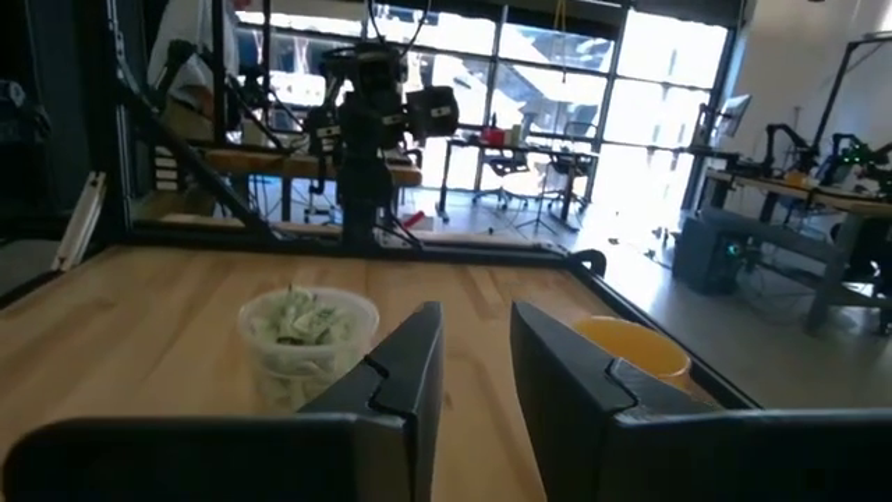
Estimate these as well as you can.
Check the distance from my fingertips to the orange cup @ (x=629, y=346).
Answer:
That's about 0.285 m.
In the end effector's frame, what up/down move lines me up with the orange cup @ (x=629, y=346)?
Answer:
Go 0.140 m down.
